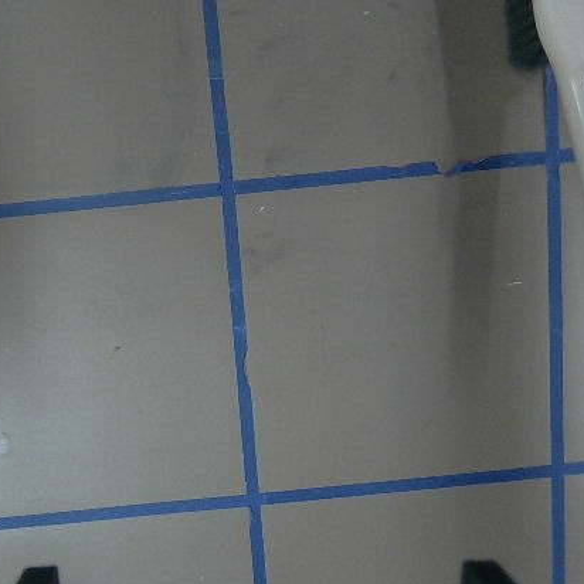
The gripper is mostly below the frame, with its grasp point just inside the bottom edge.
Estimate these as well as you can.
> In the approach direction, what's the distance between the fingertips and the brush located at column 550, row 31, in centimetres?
27.5
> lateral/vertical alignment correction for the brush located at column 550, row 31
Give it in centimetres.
20.4 to the right, then 23.0 up
